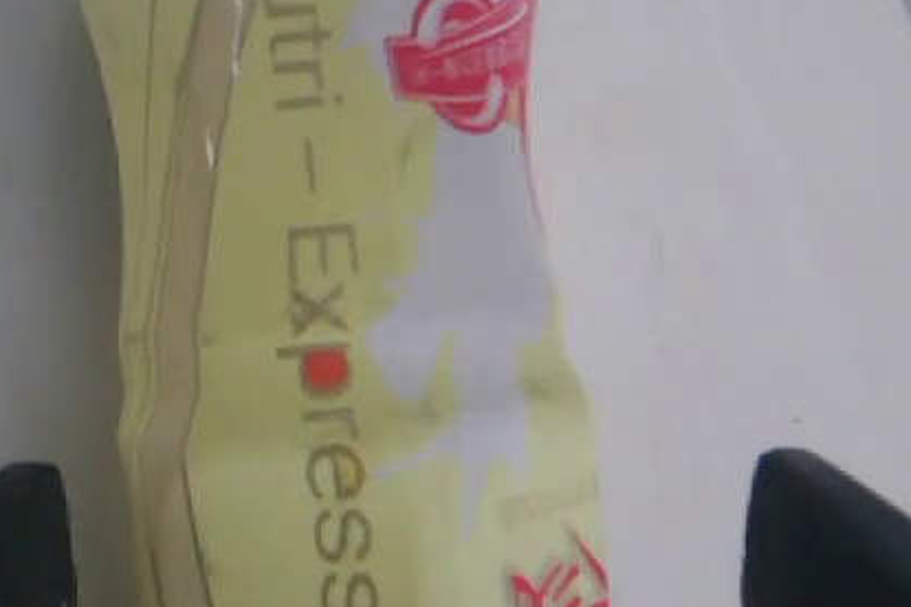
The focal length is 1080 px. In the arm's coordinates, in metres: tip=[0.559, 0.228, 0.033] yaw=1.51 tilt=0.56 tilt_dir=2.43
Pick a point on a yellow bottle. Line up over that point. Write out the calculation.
Yellow bottle: at (337, 302)
Where the gripper would land: (411, 538)
Error right in the picture ≈ -0.008 m
Error up in the picture ≈ 0.026 m
Picture right, in the arm's axes = (cos(yaw), sin(yaw)) = (cos(1.51), sin(1.51)) = (0.061, 0.998)
Picture up, in the arm's axes = (-sin(yaw), cos(yaw)) = (-0.998, 0.061)
Move = error right · picture right + error up · picture up = -0.008 · (0.061, 0.998) + 0.026 · (-0.998, 0.061) = (-0.026, -0.006) m
Target = tip + move = (0.559, 0.228) + (-0.026, -0.006) = (0.533, 0.222) m
Distance to move = √((-0.026)² + (-0.006)²) = 0.027 m
Lined up already (within 0.02 m)? 0.027 ≥ 0.02, so no
